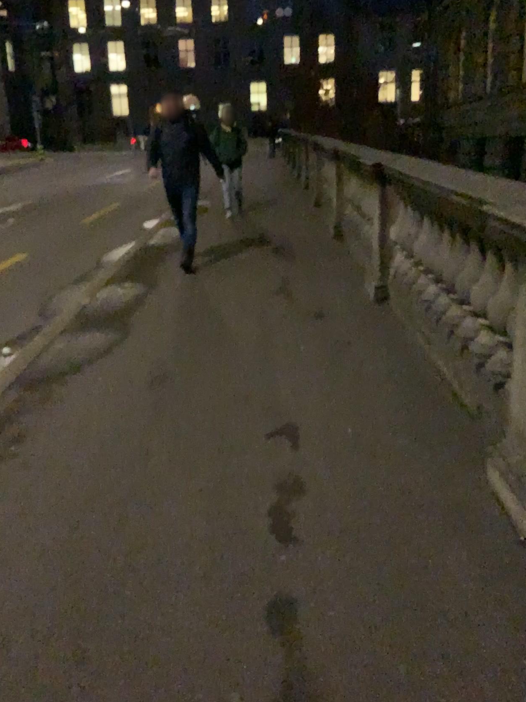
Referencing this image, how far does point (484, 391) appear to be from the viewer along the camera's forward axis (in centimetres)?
317

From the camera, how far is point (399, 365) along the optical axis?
13.0ft

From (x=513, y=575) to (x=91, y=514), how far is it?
157cm

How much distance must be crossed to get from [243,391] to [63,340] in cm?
182

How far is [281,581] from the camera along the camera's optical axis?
7.29 feet

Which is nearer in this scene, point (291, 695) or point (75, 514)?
point (291, 695)

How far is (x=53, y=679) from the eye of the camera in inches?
75.2

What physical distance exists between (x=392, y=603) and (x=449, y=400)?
1.52 metres

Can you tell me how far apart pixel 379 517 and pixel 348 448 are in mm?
584

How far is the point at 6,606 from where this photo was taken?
7.27 ft

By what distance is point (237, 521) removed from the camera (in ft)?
8.49

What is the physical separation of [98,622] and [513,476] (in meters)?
1.43

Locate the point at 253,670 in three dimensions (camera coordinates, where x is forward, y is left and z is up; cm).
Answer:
(187, 3, -87)

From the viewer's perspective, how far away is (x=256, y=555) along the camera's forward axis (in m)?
2.37

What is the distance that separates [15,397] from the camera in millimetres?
3991

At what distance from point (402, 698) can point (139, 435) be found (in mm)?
1946

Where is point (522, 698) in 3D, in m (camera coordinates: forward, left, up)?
(1.70, -0.65, -0.86)

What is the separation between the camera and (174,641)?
2.00m

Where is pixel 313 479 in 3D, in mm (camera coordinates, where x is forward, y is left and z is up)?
(2828, -209, -535)
